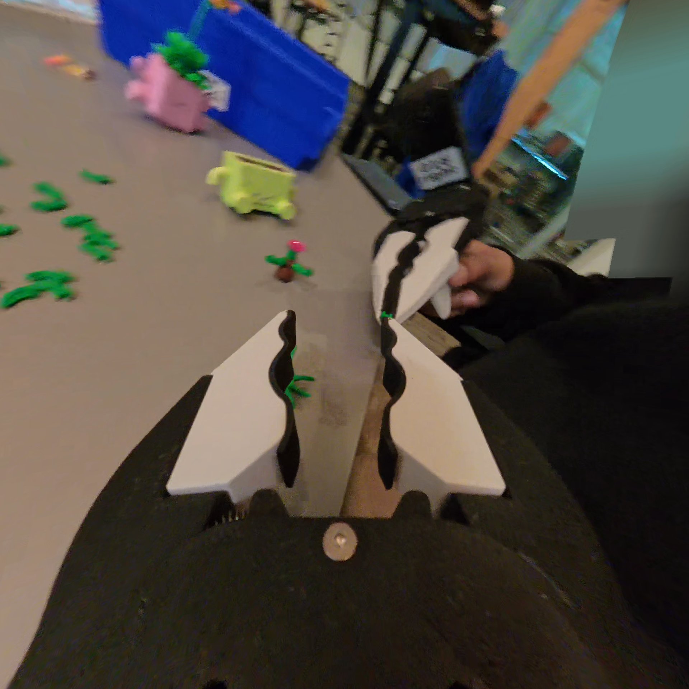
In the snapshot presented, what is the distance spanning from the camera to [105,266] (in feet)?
0.626

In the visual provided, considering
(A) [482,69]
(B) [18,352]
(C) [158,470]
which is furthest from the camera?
(A) [482,69]

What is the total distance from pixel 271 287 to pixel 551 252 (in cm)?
537.6

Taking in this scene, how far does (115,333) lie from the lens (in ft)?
0.553

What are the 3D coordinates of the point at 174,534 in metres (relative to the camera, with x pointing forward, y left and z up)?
(0.054, 0.032, -0.036)

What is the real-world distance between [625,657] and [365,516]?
0.507ft

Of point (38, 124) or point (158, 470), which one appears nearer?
point (158, 470)

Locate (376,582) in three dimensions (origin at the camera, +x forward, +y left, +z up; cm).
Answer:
(4.5, -0.5, -3.7)

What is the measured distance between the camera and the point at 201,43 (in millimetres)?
336

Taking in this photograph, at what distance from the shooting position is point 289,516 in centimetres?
5.6

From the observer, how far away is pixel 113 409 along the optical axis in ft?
0.481

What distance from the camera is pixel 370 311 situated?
0.301m

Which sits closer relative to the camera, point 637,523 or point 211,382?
point 211,382

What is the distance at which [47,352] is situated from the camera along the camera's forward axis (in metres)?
0.148

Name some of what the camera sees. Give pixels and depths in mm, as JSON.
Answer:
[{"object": "grey table", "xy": [93, 373], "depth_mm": 152}]

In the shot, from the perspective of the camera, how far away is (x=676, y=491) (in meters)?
0.141

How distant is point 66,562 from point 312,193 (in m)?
0.434

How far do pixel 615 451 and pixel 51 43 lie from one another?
63.7 cm
